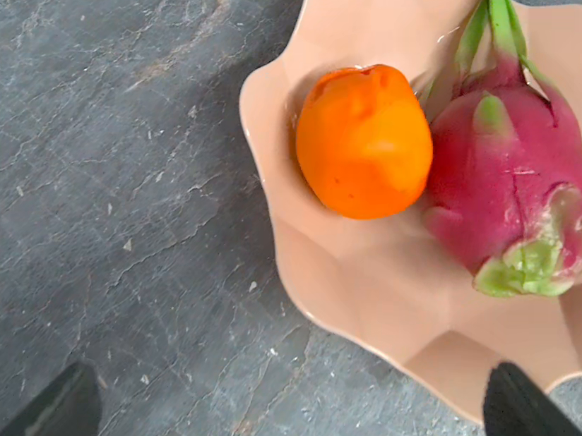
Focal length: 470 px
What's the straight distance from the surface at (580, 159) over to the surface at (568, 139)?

1.1cm.

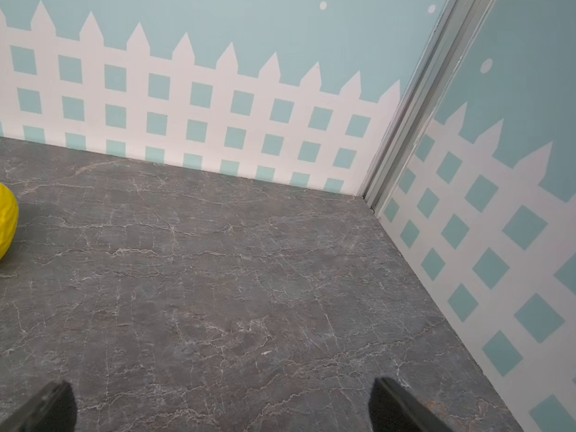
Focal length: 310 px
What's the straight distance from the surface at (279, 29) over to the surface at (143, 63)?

18.7cm.

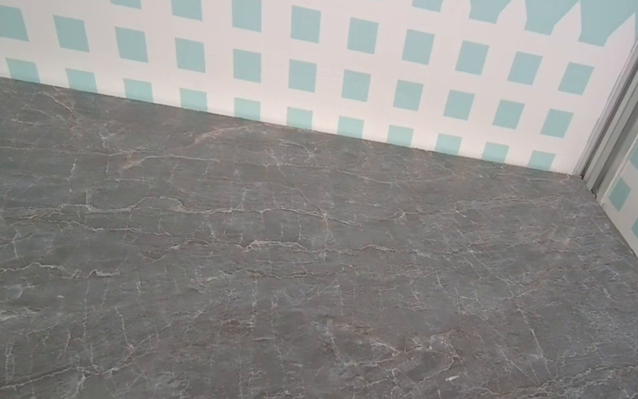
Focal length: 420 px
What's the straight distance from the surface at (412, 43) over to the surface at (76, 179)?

33.4cm.

